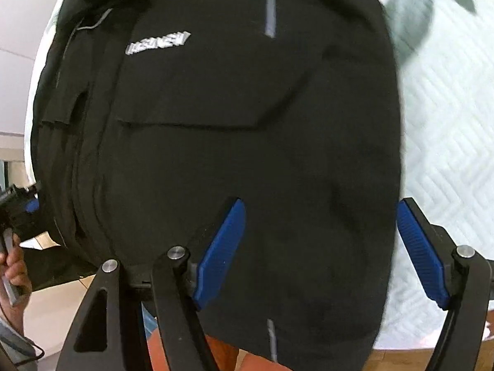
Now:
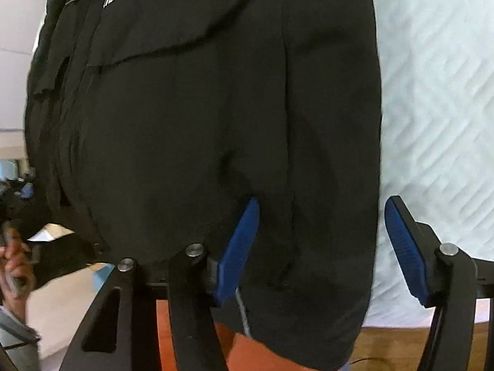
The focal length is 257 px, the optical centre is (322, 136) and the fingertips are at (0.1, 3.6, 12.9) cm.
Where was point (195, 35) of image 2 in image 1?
[237, 121]
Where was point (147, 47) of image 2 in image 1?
[184, 118]
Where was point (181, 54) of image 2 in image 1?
[222, 133]
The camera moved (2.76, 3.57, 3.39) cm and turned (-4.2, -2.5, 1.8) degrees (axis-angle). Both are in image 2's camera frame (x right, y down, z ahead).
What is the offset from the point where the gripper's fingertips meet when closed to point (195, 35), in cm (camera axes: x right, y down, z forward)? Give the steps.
In image 1: (237, 121)
Lens distortion: too large to triangulate
Depth by eye: about 13.6 cm
Right of the camera: about -7.9 cm
Down from the camera: about -6.3 cm
From the fingertips = (right, down, depth) - fingertips = (-7.9, -6.3, 13.6) - (0.1, 3.6, 12.9) = (-8.0, -9.9, 0.7) cm
Would the fingertips close on that exact spot? no
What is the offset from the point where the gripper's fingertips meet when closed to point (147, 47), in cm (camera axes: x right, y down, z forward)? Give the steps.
In image 1: (184, 118)
Lens distortion: too large to triangulate
Depth by eye: about 14.4 cm
Right of the camera: about -12.6 cm
Down from the camera: about -6.4 cm
From the fingertips = (right, down, depth) - fingertips = (-12.6, -6.4, 14.4) - (0.1, 3.6, 12.9) = (-12.7, -10.0, 1.5) cm
Would the fingertips close on that exact spot? no
